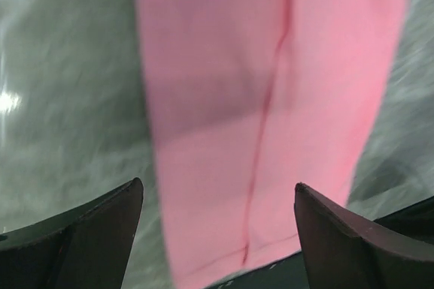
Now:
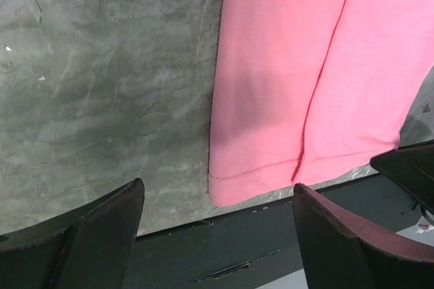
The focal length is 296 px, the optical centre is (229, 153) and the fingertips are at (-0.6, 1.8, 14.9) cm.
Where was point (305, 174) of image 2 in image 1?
[253, 259]
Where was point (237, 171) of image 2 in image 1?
[194, 266]
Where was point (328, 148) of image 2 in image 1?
[272, 235]
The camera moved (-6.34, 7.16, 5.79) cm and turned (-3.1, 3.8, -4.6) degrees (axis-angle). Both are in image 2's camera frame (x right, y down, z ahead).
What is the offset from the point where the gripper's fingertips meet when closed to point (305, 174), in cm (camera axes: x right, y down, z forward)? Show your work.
Same point in image 1: (253, 259)
Lens distortion: small
With the camera's turn undone = (253, 259) rotated by (3.1, -3.8, 4.6) degrees = (225, 242)
Disparity in x = 225 - 305 = -80 px
Pixels from centre = 225 - 229 = -4 px
Depth = (focal length * move right - pixels from centre * move ahead) / disparity = (296 * (-6.34) - (-4) * 5.79) / (-80) = (-1876.64 - (-23.16)) / (-80) = -1853.48 / (-80) = 23.2 cm
Right of the camera = (x - centre x) * depth / focal length = (305 - 229) * 23.2 / 296 = 6.0 cm
Down from the camera = (y - centre y) * depth / focal length = (174 - 153) * 23.2 / 296 = 1.6 cm
From the fingertips = (right, down, depth) - fingertips = (6.0, 1.6, 23.2) - (-0.6, 1.8, 14.9) = (6.6, -0.2, 8.3) cm
Would the fingertips close on that exact spot? no
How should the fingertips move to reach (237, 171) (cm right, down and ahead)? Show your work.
Same point in image 1: (194, 266)
Lens distortion: small
With the camera's turn undone = (194, 266) rotated by (3.1, -3.8, 4.6) degrees = (166, 245)
Disparity in y = 245 - 171 = 74 px
Pixels from centre = 245 - 153 = 92 px
Depth = (focal length * move down - pixels from centre * move ahead) / disparity = (296 * 7.16 - 92 * 5.79) / 74 = (2119.36 - 532.68) / 74 = 1586.68 / 74 = 21.4 cm
Right of the camera = (x - centre x) * depth / focal length = (237 - 229) * 21.4 / 296 = 0.6 cm
Down from the camera = (y - centre y) * depth / focal length = (171 - 153) * 21.4 / 296 = 1.3 cm
From the fingertips = (right, down, depth) - fingertips = (0.6, 1.3, 21.4) - (-0.6, 1.8, 14.9) = (1.2, -0.5, 6.5) cm
Would the fingertips close on that exact spot? no
